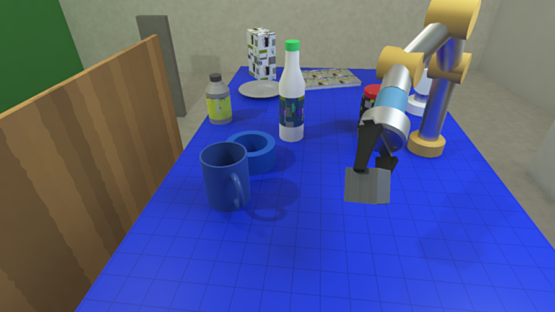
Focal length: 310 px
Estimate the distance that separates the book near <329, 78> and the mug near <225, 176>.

27.3 inches.

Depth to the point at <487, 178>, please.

24.8 inches.

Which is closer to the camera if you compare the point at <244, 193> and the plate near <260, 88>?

The point at <244, 193>.

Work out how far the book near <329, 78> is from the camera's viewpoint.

42.5 inches.

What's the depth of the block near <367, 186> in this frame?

15.3 inches.

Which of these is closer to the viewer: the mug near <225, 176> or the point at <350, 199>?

The point at <350, 199>.

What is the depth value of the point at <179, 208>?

22.5 inches.

